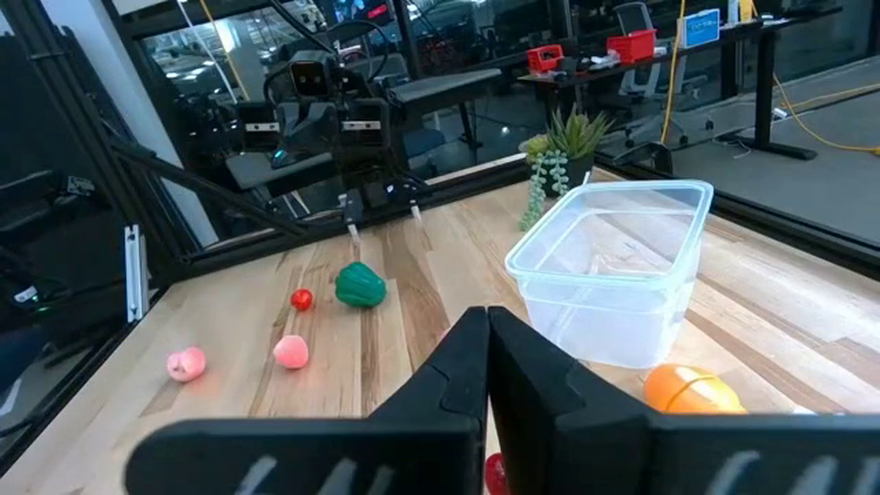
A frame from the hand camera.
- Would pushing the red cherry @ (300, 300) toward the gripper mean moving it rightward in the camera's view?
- yes
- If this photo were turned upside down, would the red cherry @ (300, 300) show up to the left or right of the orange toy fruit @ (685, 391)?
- right
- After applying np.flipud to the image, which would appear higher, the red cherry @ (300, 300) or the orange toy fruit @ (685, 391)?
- the orange toy fruit
